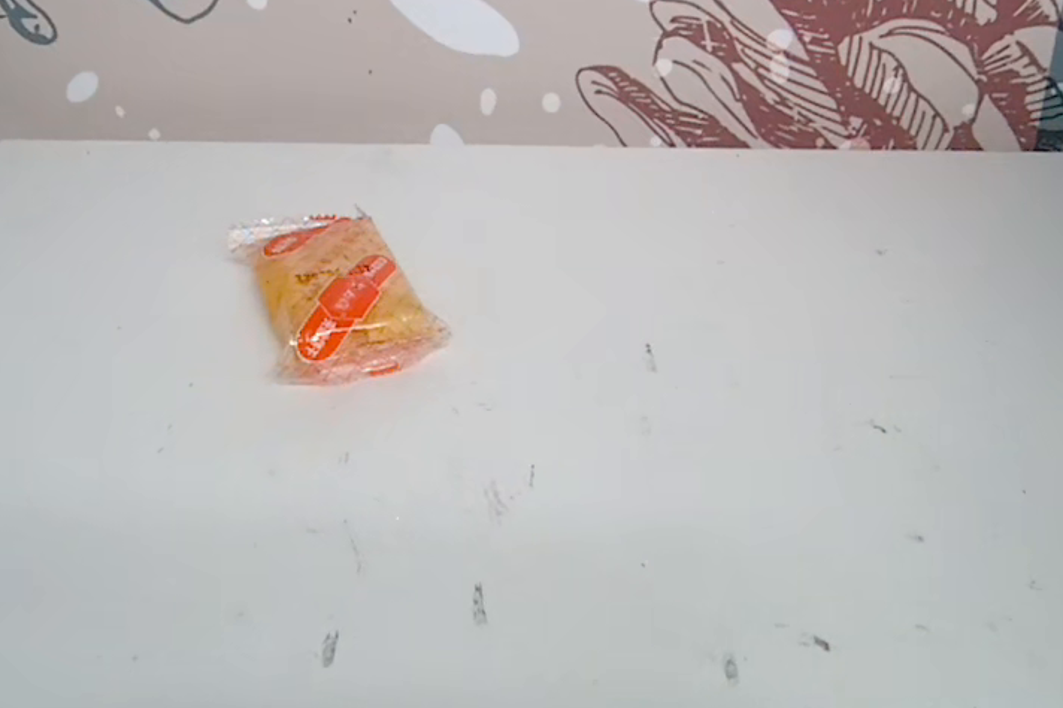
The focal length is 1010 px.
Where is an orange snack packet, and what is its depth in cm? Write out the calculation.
Pixel: (336, 306)
Endpoints: (270, 316), (398, 267)
Span in the image = √((398 − 270)² + (316 − 267)²) = 137 px
Physical span ≈ 4.8 cm
Distance from the camera = focal length × physical span / span in the image = 1010 × 4.8 / 137 = 35.4 cm
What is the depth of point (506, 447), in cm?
31.0
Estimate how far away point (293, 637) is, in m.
0.255
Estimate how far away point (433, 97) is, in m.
0.497
